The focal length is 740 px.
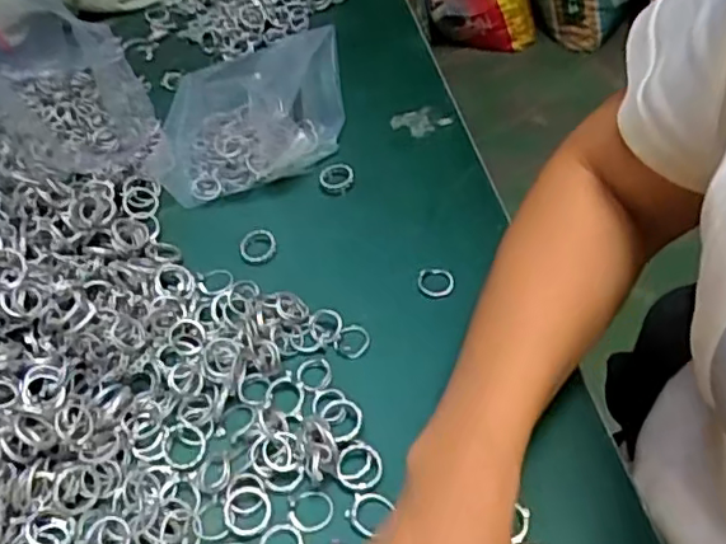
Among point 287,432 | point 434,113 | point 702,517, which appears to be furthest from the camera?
point 434,113

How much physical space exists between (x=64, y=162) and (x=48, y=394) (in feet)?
0.689

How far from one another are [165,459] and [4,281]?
5.56 inches

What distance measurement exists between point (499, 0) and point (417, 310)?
1.633 metres

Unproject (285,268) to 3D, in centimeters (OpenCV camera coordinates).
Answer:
(-5.0, -0.2, 47.2)

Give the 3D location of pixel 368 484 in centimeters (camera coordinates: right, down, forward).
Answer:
(0.3, 10.7, 37.1)

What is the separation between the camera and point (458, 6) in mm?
1885

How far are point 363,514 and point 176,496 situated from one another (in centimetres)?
9.6

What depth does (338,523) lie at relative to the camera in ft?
1.187

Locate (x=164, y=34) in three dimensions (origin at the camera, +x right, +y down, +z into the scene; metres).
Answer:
(-0.178, -0.213, 0.666)

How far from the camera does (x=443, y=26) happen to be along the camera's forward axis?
1.919 metres

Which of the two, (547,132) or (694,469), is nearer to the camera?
(694,469)

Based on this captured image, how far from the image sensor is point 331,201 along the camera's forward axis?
1.687 ft

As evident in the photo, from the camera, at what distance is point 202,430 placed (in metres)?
0.402

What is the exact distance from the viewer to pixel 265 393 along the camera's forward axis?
0.418 m

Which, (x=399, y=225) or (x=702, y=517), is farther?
(x=399, y=225)

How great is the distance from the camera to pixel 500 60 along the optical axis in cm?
192.4

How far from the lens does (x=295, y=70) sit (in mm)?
515

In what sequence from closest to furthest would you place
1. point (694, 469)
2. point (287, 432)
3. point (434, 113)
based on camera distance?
point (694, 469)
point (287, 432)
point (434, 113)

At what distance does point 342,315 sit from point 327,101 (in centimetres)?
18.6

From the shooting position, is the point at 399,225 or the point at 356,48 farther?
the point at 356,48

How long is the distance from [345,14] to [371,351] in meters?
0.364

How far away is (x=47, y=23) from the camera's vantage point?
64.1 centimetres
